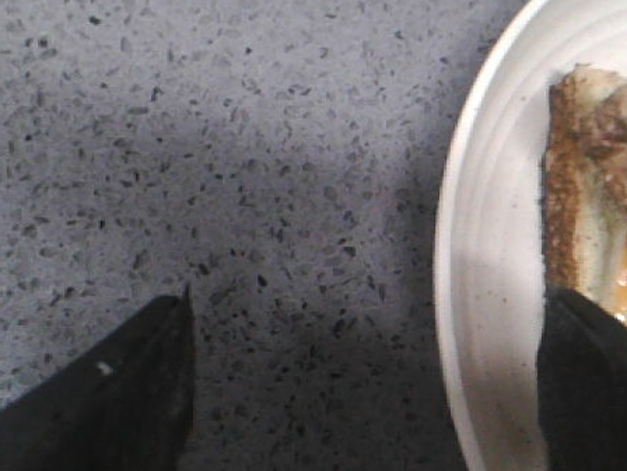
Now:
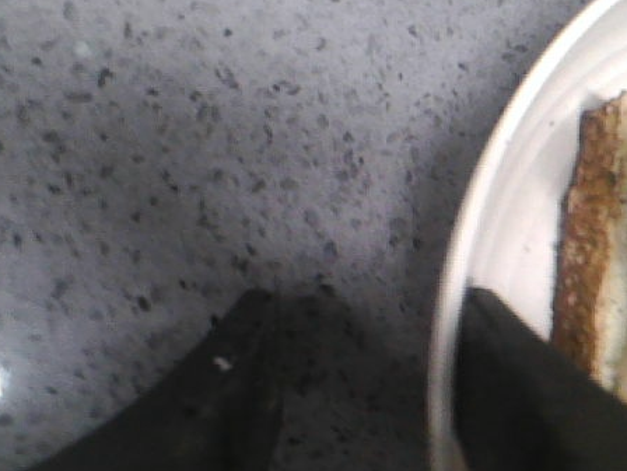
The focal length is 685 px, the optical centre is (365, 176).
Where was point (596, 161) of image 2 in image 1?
[563, 125]
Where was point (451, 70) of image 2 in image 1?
[434, 64]
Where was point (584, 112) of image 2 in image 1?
[551, 87]
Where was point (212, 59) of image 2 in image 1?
[238, 72]
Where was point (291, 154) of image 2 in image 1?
[307, 142]
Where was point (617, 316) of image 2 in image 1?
[593, 249]
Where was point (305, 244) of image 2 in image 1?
[326, 213]
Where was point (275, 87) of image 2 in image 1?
[290, 90]
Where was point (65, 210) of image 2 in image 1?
[134, 198]
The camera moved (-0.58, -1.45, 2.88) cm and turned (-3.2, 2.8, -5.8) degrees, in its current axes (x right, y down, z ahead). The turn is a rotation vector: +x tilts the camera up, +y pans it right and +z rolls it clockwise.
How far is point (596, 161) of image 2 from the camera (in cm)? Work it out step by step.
In image 1: (563, 125)
Lens distortion: small
With the camera's turn undone = (563, 125) rotated by (3.2, -2.8, 5.8) degrees = (534, 106)
Parallax in x = 534 - 596 = -62 px
Pixels from centre = 534 - 365 = 169 px
Depth = (focal length * move right - pixels from centre * move ahead) / parallax = (685 * (-0.58) - 169 * 2.88) / (-62) = (-397.3 - 486.72) / (-62) = -884.02 / (-62) = 14.3 cm
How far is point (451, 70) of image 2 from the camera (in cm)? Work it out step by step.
In image 1: (434, 64)
Lens distortion: small
With the camera's turn undone = (434, 64) rotated by (3.2, -2.8, 5.8) degrees = (414, 31)
Parallax in y = 31 - 70 = -39 px
Pixels from centre = 31 - 176 = -145 px
Depth = (focal length * move down - pixels from centre * move ahead) / parallax = (685 * (-1.45) - (-145) * 2.88) / (-39) = (-993.25 - (-417.6)) / (-39) = -575.65 / (-39) = 14.8 cm
